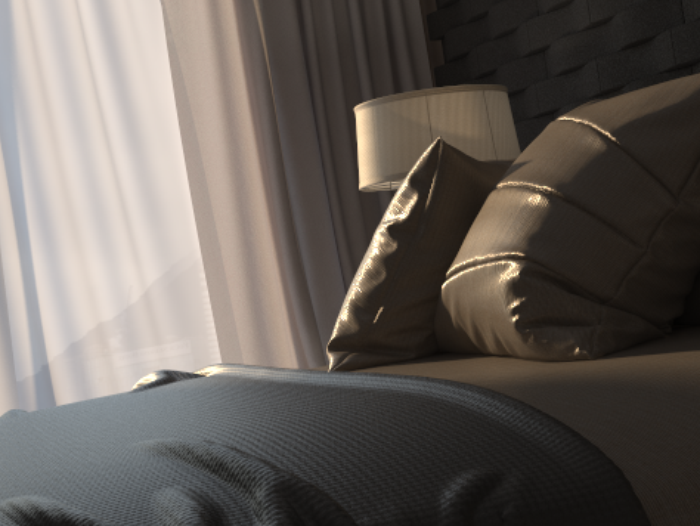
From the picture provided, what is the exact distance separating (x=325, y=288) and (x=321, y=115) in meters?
0.61

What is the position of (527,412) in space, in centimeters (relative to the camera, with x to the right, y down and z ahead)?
(17, 15, 127)

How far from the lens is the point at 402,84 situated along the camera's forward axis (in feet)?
15.8

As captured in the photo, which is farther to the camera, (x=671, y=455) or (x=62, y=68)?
(x=62, y=68)

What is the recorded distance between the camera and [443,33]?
469cm

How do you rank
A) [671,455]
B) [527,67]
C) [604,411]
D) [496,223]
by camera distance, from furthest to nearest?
[527,67] → [496,223] → [604,411] → [671,455]

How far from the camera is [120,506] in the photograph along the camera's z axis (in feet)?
3.90

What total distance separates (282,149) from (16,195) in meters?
0.89

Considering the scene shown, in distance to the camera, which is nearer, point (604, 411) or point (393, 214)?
point (604, 411)

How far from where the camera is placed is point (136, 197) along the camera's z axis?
4.44m

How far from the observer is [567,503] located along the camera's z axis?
1112mm

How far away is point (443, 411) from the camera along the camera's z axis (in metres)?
1.36

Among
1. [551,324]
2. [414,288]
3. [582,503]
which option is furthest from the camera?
[414,288]

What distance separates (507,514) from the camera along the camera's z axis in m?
1.10

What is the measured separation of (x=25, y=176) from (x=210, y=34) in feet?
2.59

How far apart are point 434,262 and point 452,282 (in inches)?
5.5

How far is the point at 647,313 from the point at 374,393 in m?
0.52

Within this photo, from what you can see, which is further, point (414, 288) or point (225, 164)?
point (225, 164)

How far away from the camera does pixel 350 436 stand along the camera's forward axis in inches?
51.5

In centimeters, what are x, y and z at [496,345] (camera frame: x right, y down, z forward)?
(23, 13, 202)

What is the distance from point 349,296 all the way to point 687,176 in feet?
2.45

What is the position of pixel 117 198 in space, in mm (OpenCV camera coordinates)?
(-750, -213, 4349)

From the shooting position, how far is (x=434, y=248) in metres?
2.27
